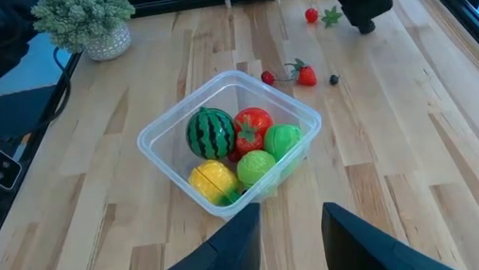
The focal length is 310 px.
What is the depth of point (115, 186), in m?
0.423
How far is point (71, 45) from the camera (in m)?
0.559
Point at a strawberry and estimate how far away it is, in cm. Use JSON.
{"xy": [303, 75], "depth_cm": 50.0}
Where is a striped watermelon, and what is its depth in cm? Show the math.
Position in the image: (211, 130)
Endpoints: (209, 158), (213, 108)
Size in pixels = √((213 − 209)² + (158 − 108)²) = 50 px
Actual size ≈ 6.3 cm
Distance = focal length × actual size / size in pixels = 310 × 6.3 / 50 = 39.1 cm
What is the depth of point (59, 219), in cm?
40.0
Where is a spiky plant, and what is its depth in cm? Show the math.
Position in the image: (81, 15)
Endpoints: (35, 22), (122, 22)
Size in pixels = 122 − 35 = 87 px
Actual size ≈ 14.8 cm
Distance = focal length × actual size / size in pixels = 310 × 14.8 / 87 = 52.7 cm
